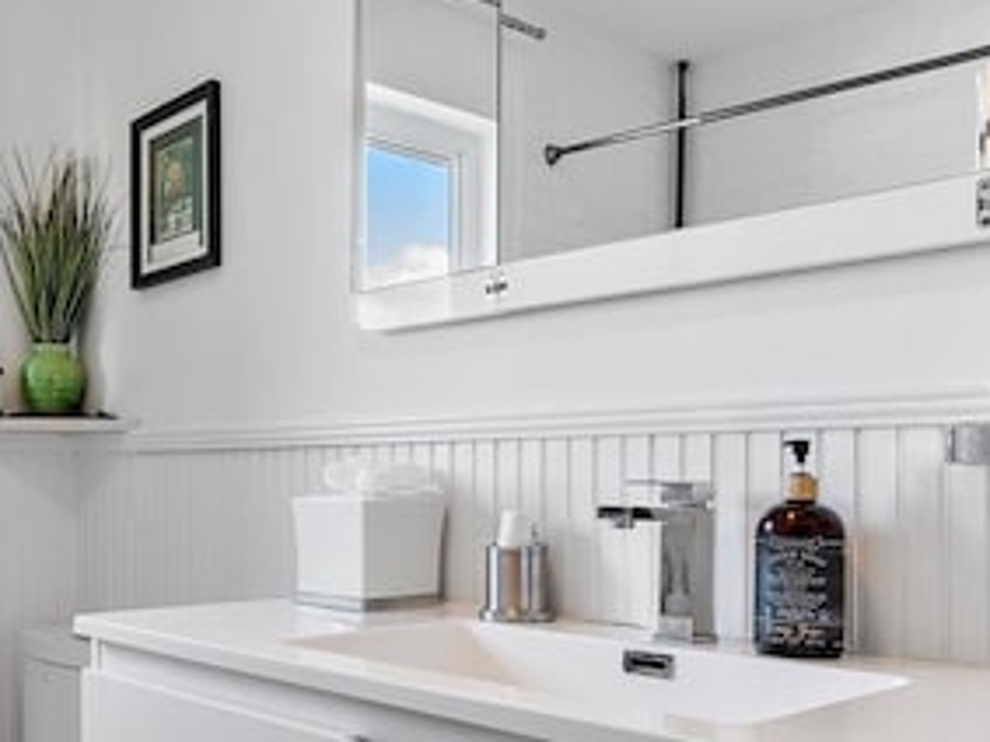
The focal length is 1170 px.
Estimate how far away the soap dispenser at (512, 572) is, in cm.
143.7
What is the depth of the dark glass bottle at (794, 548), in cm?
115.1
